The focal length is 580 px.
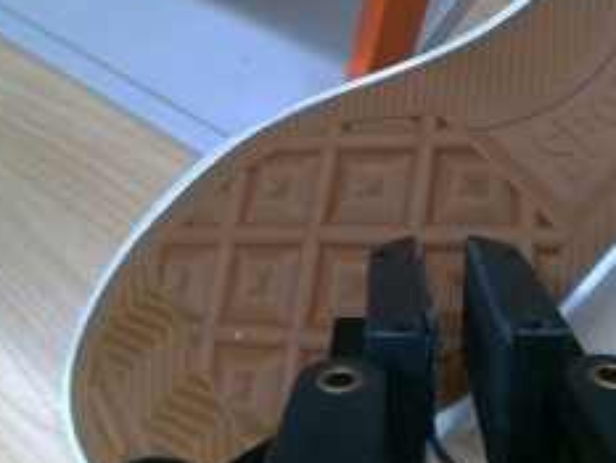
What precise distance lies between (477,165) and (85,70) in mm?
170

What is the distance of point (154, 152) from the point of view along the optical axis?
22.3 centimetres

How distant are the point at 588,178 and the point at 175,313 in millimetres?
103

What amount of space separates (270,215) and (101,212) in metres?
0.098

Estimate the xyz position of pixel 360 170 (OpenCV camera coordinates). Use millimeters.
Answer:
(13, -14, 136)

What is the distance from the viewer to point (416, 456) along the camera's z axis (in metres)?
0.074

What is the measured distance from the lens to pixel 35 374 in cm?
20.0

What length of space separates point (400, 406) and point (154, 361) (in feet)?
0.277

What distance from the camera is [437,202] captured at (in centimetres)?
10.7

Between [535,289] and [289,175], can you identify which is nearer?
[535,289]

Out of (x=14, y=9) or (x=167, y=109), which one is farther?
(x=14, y=9)

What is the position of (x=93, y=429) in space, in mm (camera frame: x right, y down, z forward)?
(-50, 48, 145)

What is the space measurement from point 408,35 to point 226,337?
11.2cm

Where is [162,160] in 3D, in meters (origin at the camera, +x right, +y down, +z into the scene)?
(-0.052, -0.026, 0.221)

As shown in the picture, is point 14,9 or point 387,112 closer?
point 387,112

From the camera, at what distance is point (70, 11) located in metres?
0.245

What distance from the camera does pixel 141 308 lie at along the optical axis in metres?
0.155

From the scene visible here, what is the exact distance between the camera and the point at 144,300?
0.509ft

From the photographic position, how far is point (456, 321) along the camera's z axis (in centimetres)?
9.4

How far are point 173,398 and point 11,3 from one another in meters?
0.202

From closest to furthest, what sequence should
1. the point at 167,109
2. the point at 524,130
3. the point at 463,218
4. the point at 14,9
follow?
the point at 463,218 → the point at 524,130 → the point at 167,109 → the point at 14,9

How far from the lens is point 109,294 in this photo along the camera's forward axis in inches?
6.39

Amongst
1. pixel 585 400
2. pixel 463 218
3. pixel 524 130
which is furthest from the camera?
pixel 524 130
